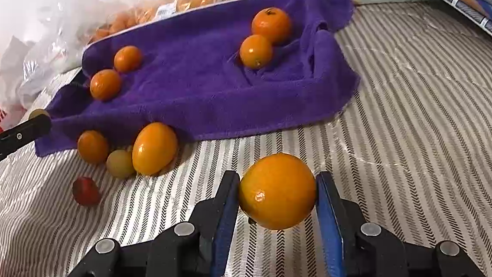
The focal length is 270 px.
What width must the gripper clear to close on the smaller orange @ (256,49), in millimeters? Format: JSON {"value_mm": 32}
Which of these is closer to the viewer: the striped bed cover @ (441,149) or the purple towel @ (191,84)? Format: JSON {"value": "striped bed cover"}
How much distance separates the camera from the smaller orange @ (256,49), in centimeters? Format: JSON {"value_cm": 23.8}
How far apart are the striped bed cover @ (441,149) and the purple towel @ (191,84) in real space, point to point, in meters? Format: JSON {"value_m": 0.230}
